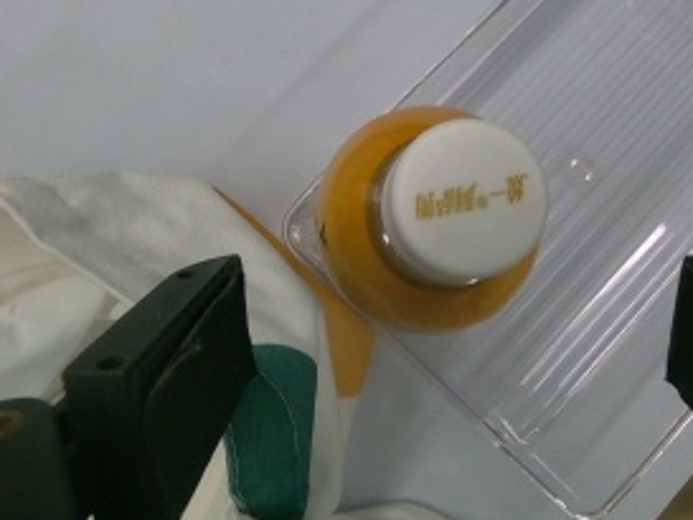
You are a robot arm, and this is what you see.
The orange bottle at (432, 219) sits 3.8 in from the camera.
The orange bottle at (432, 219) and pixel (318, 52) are 7.8 in apart.
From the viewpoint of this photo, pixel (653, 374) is 10.5 in away.
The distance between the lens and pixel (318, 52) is 10.5 in.
